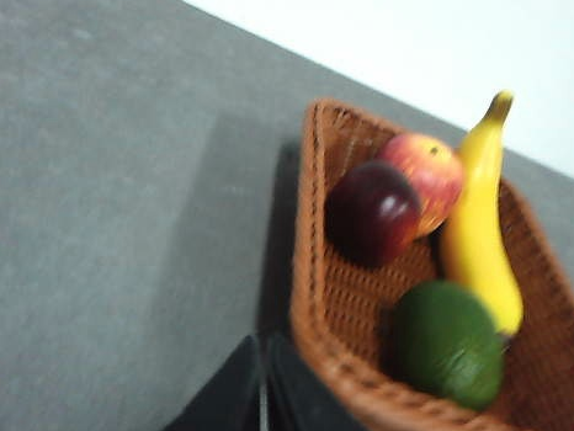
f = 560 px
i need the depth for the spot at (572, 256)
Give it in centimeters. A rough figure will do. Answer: It's roughly 59 cm from the lens.
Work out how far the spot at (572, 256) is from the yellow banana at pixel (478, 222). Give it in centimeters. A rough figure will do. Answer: 23 cm or so.
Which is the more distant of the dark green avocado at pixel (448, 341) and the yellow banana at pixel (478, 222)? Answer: Farther: the yellow banana
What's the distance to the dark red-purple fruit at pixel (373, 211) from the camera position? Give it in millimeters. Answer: Its depth is about 354 mm.
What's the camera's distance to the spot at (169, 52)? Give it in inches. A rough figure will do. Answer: Its depth is about 22 in.
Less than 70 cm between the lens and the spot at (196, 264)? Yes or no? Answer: yes
